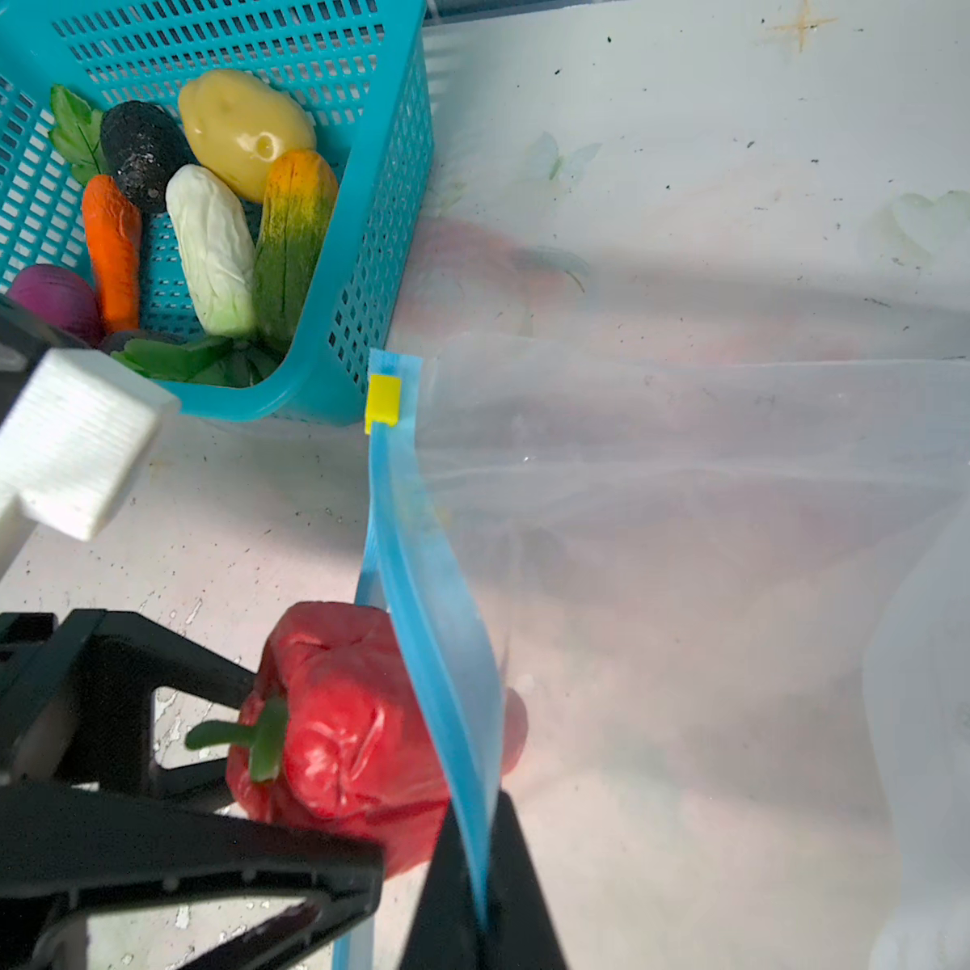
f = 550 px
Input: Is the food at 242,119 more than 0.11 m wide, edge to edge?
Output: no
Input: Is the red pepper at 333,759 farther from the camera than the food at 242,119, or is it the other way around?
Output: food
